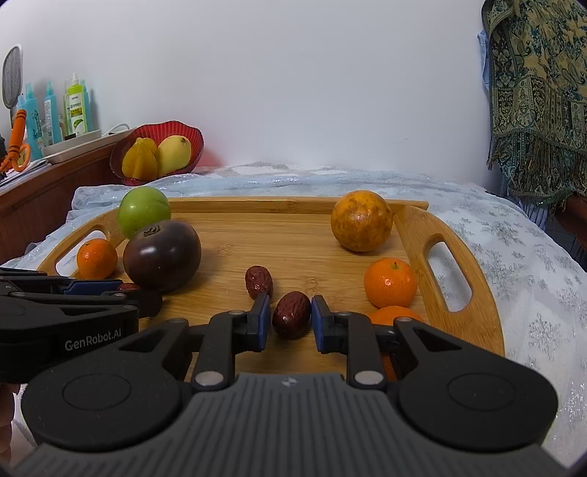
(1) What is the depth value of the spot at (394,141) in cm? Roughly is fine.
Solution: 60
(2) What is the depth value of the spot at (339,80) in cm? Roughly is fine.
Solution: 55
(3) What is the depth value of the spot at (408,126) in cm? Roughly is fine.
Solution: 57
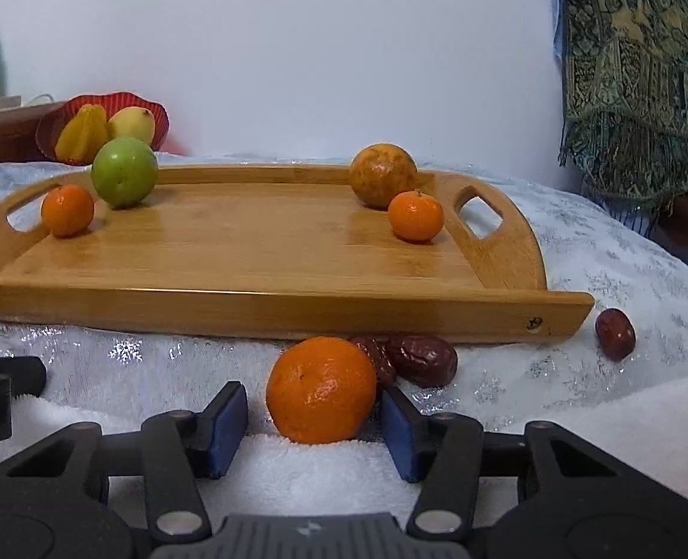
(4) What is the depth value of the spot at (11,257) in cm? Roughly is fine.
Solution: 24
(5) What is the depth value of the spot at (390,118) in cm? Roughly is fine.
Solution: 74
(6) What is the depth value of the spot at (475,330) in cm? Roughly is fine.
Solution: 19
